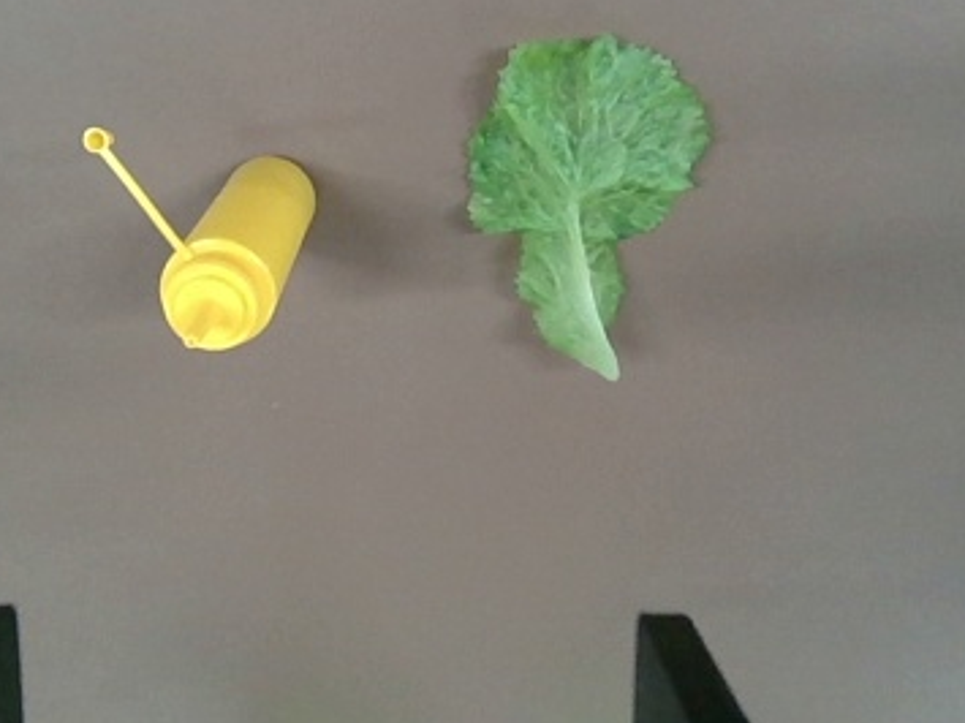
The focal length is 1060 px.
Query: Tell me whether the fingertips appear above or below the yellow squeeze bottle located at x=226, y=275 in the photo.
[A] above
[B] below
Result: B
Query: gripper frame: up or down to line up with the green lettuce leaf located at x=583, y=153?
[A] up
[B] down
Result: A
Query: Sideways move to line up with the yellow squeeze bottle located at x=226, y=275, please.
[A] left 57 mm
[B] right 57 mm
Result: A
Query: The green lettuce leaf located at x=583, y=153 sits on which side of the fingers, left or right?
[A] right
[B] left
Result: A
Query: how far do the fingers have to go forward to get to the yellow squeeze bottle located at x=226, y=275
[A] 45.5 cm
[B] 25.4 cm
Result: B
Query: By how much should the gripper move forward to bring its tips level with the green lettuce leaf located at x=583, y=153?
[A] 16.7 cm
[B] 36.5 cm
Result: B
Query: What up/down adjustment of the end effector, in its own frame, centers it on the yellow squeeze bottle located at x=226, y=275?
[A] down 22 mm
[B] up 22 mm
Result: B
